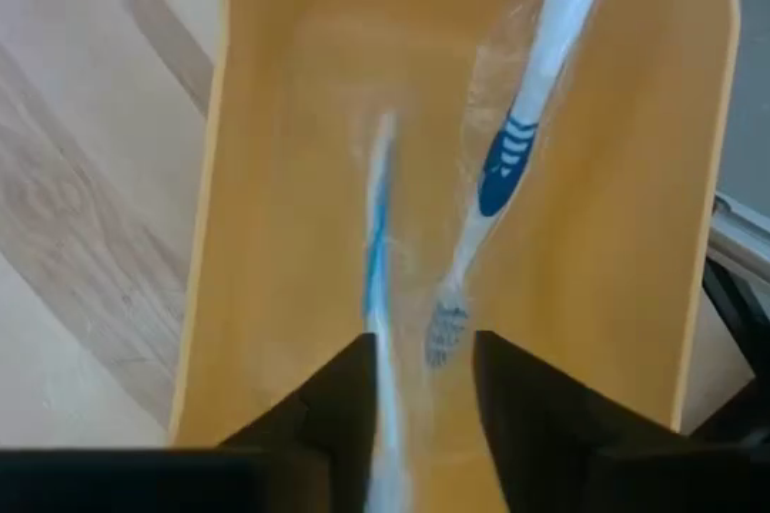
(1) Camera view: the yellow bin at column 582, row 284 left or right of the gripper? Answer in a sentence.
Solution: Relative to the end effector, the yellow bin at column 582, row 284 falls on the right.
